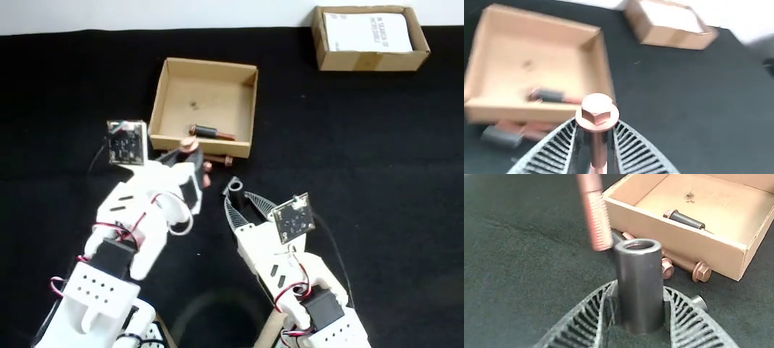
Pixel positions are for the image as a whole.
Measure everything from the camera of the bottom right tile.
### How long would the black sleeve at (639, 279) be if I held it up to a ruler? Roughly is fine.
approx. 0.04 m

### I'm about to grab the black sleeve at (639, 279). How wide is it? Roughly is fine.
approx. 0.02 m

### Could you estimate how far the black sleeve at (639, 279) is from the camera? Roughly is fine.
approx. 0.11 m

